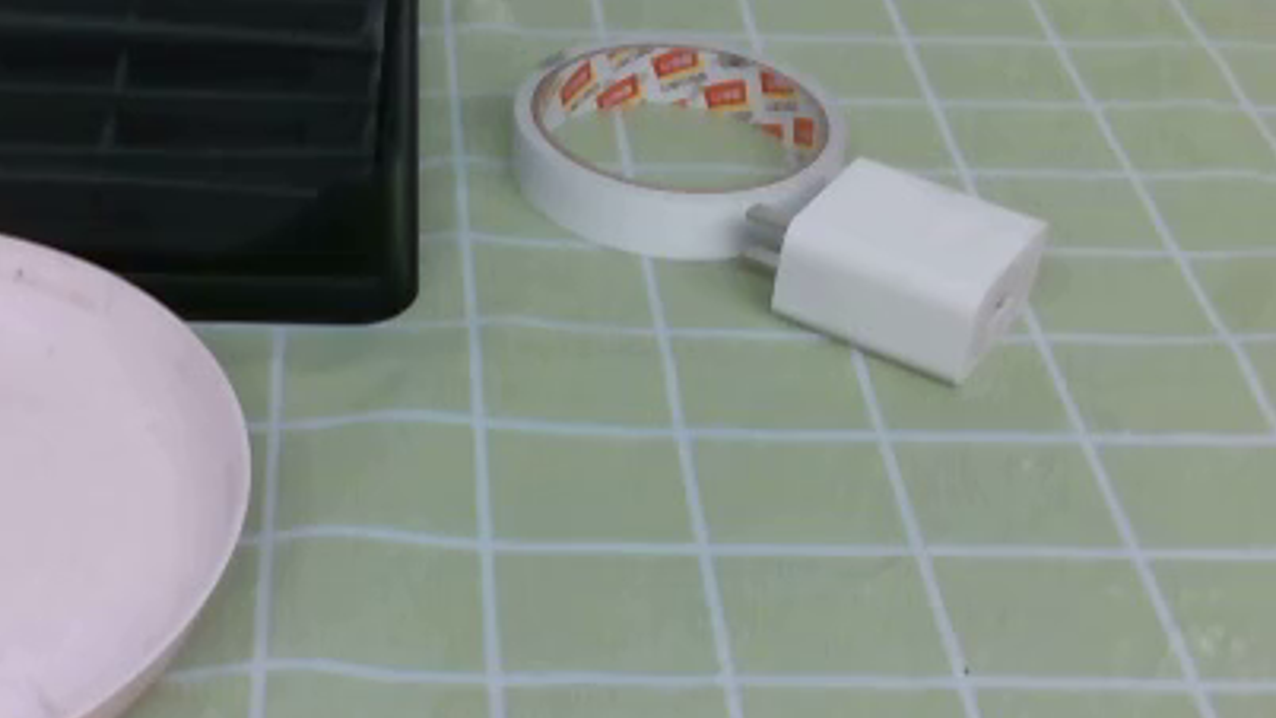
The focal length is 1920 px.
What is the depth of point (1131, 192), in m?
0.543
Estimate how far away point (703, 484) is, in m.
0.435
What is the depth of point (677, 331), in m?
0.479
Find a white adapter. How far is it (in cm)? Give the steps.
Pixel: (906, 268)
Endpoints: (749, 211), (1017, 310)
Apparent size = sqrt((1017 - 749)^2 + (310 - 211)^2) = 286 px
Physical size: about 7.1 cm
Depth = focal length * physical size / apparent size = 1920 * 7.1 / 286 = 47.7 cm
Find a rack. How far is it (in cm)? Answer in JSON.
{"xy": [90, 46], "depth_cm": 50.9}
